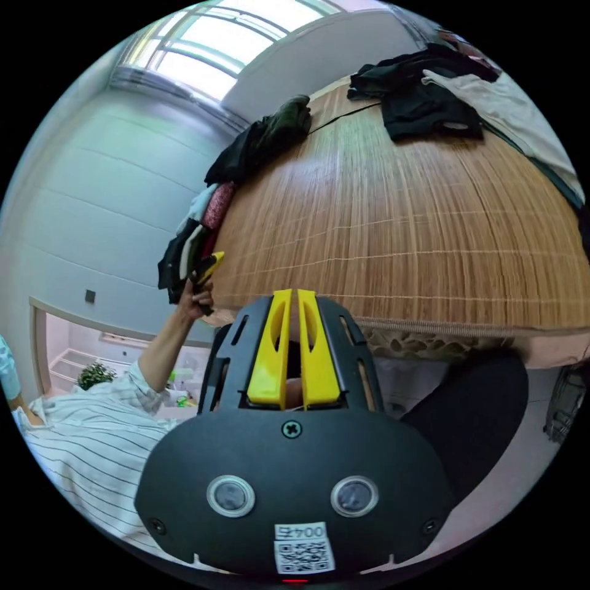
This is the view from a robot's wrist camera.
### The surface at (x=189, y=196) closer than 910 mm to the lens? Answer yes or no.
no

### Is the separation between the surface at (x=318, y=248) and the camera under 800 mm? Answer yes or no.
yes

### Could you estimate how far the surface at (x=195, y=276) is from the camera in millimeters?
343

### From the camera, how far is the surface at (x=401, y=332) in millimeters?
194

